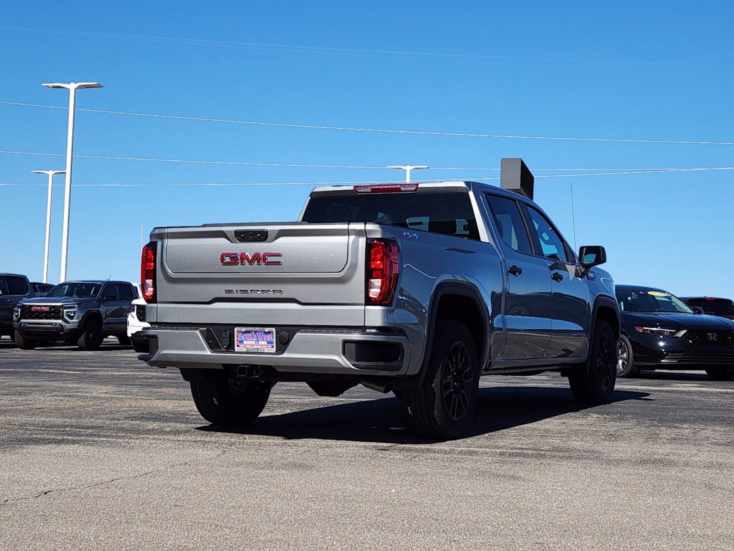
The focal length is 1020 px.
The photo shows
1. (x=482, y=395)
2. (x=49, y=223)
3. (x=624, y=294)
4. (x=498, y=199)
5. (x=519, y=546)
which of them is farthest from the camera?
(x=49, y=223)

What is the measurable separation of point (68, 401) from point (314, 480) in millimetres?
5377

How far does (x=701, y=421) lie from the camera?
952 cm

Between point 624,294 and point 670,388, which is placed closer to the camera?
point 670,388

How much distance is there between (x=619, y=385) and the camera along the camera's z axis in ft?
47.5

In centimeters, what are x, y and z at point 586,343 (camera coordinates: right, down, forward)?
(233, 72, 1079)

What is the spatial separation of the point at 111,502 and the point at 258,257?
2.52 m

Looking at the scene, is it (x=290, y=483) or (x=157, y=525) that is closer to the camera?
(x=157, y=525)

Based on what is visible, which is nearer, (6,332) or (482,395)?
(482,395)

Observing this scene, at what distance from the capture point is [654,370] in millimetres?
20062

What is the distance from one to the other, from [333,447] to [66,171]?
103 ft

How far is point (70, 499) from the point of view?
215 inches

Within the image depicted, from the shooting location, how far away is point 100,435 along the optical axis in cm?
801

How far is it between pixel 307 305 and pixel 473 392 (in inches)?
69.6

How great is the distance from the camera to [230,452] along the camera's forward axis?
7.16 metres

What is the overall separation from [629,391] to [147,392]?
613cm

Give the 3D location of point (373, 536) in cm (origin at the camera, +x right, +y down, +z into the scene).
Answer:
(3, 120, 468)

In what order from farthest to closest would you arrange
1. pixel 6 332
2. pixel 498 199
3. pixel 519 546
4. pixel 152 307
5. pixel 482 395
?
pixel 6 332, pixel 482 395, pixel 498 199, pixel 152 307, pixel 519 546

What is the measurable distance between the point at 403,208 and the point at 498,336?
1500 mm

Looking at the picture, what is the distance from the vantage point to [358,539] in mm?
4621

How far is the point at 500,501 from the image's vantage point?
5.54m

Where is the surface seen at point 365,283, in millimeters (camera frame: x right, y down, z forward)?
(-10, 53, 7133)

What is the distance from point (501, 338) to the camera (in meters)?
8.77
